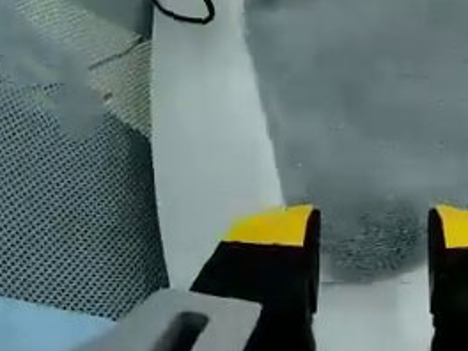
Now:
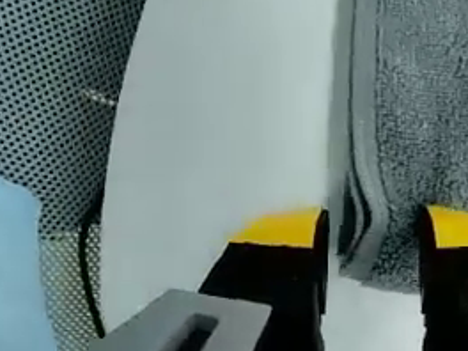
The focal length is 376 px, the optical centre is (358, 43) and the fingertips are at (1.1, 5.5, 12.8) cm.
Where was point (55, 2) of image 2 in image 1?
[87, 182]
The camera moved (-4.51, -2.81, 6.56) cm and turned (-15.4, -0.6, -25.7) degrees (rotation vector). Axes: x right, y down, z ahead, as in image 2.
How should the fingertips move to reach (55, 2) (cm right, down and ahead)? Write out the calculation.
Same point in image 1: (87, 182)
Lens distortion: too large to triangulate
Depth ≈ 14.4 cm
Right of the camera ≈ -15.4 cm
Down from the camera ≈ -2.1 cm
Offset = (right, down, depth) - fingertips = (-15.4, -2.1, 14.4) - (1.1, 5.5, 12.8) = (-16.5, -7.6, 1.6) cm
Would closing now pinch that exact spot? no
